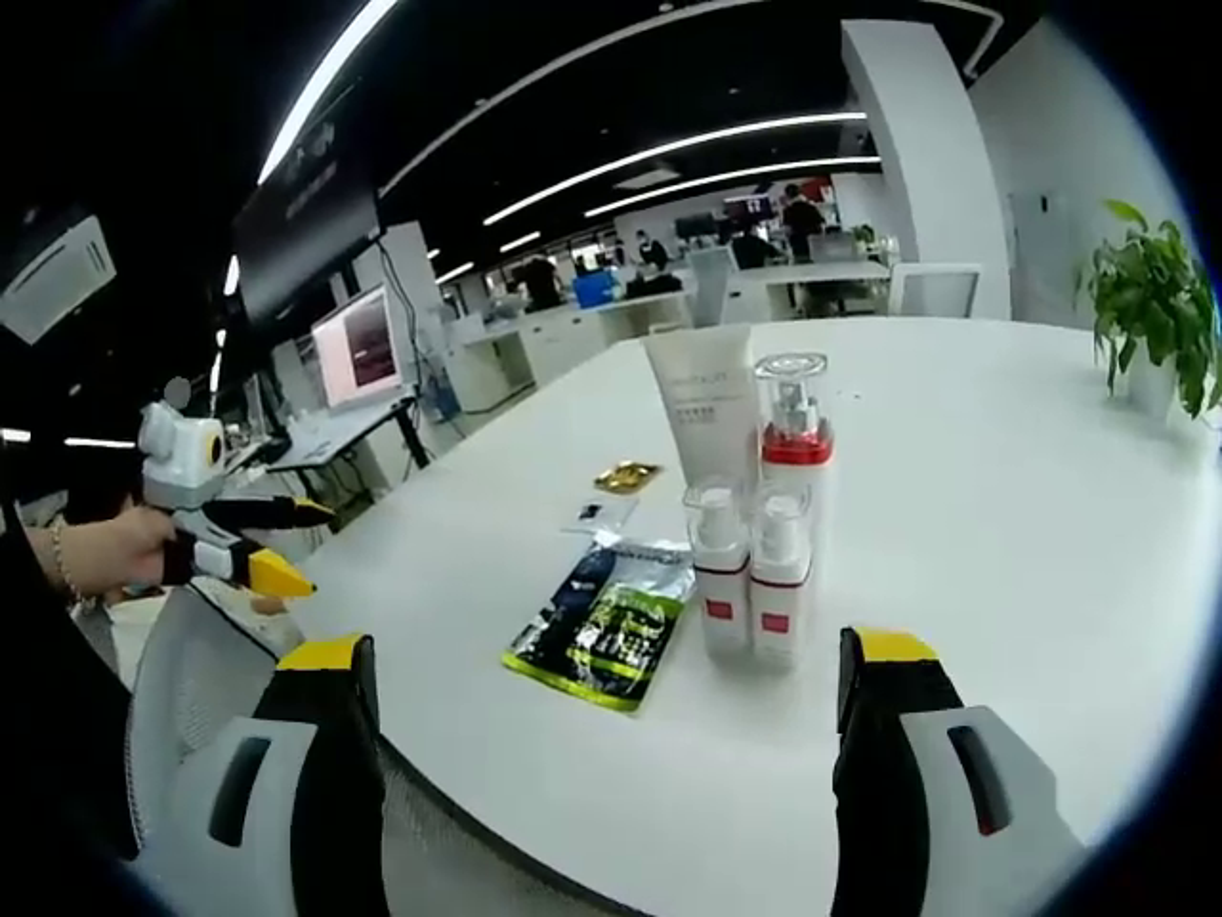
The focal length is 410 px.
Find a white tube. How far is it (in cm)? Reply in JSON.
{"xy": [701, 367], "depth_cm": 20.8}
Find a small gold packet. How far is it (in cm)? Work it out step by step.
Position in the image: (631, 476)
Edges: (596, 477), (652, 477)
Apparent span = 652 - 596 = 56 px
True span ≈ 7.0 cm
Distance from the camera = focal length * true span / apparent span = 410 * 7.0 / 56 = 51.2 cm
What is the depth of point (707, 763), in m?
0.169
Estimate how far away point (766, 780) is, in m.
0.148
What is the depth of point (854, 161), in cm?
338.5
